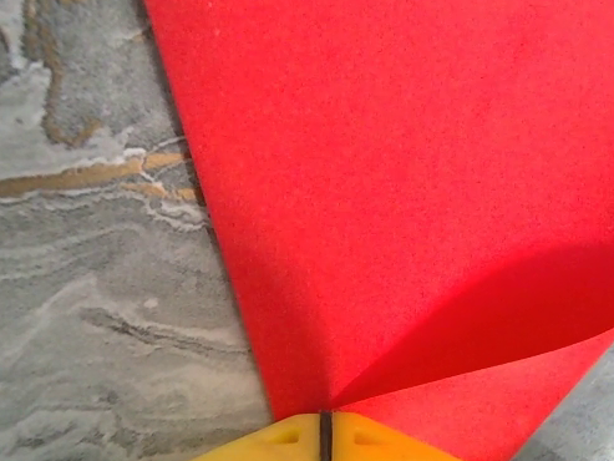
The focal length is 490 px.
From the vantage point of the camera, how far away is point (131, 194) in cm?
6.4

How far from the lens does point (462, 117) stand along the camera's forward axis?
93 mm

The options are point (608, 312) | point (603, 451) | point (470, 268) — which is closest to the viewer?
point (470, 268)

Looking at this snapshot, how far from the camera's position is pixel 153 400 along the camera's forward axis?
73 millimetres

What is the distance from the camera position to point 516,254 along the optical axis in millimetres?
113

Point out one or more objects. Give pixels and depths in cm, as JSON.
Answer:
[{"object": "red sheet", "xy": [411, 183], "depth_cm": 8.9}]

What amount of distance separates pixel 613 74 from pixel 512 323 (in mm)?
65

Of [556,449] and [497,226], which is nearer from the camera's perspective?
[497,226]

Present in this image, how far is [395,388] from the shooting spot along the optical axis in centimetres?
9.9

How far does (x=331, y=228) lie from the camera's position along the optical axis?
0.08 m

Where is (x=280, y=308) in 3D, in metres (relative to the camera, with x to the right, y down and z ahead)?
(-0.004, 0.013, 0.080)

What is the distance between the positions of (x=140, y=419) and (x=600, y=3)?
0.408 feet

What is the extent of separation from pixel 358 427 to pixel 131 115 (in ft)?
0.20

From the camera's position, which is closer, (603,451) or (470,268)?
(470,268)

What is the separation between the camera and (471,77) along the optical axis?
92 millimetres

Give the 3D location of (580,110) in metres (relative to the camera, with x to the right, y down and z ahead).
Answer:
(0.064, -0.028, 0.114)

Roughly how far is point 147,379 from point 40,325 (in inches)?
0.67

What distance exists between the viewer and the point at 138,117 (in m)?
0.06
